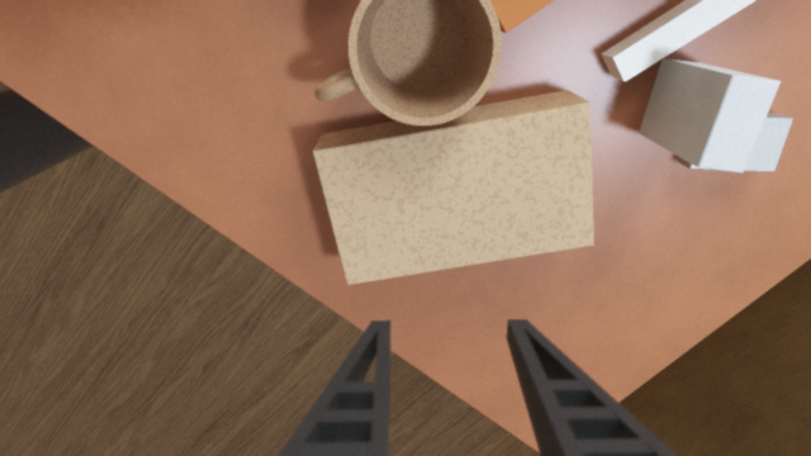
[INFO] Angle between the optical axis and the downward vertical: 25 deg
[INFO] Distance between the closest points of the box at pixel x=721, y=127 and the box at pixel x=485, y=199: 0.051 m
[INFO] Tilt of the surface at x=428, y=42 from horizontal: 0 deg
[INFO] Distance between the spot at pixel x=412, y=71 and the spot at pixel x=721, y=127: 0.196 m
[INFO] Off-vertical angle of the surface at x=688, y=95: 0 deg
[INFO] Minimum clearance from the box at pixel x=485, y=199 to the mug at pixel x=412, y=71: 0.010 m
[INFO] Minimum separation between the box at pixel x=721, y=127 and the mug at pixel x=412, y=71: 0.129 m
